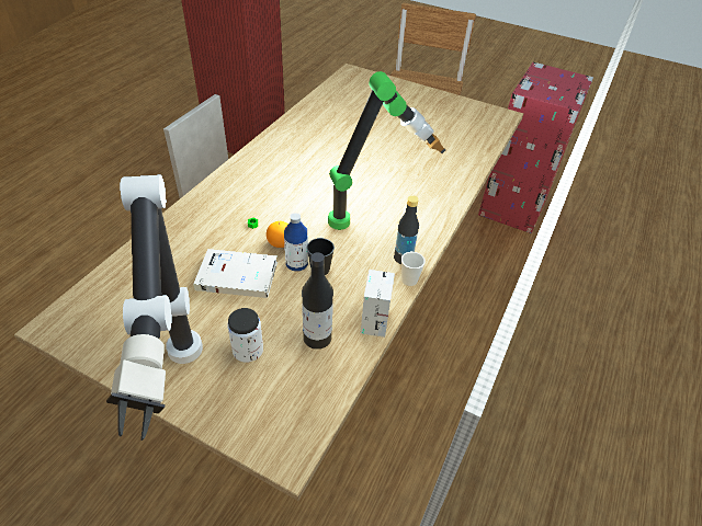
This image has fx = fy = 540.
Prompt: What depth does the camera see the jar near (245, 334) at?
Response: Its depth is about 4.2 feet.

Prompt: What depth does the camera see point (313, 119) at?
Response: Its depth is about 7.2 feet.

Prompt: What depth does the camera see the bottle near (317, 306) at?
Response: Its depth is about 4.2 feet.

